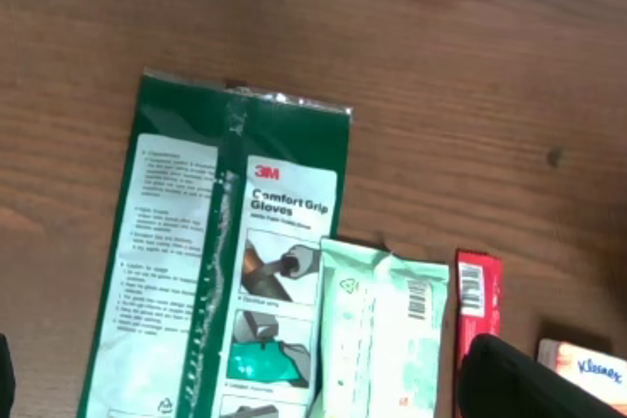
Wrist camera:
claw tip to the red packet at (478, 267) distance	307 mm
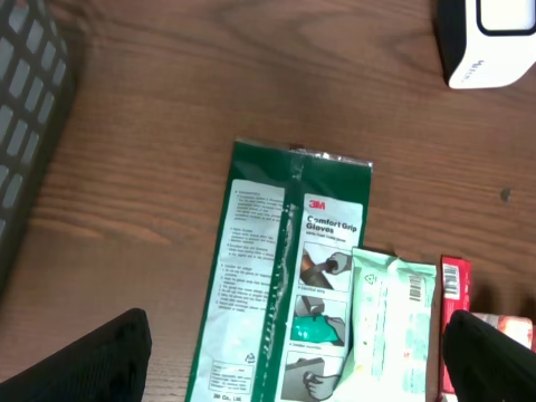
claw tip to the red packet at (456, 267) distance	309 mm
